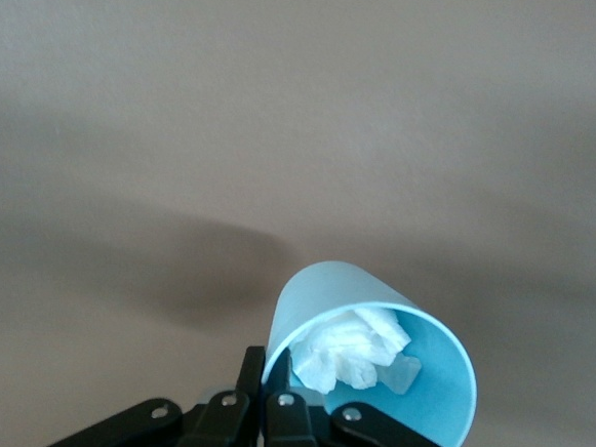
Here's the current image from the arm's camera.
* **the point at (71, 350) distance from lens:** 27.3 cm
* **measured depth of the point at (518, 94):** 27.9 cm
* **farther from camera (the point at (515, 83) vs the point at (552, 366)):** the point at (552, 366)
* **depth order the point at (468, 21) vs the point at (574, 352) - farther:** the point at (574, 352)
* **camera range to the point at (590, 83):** 28.4 cm
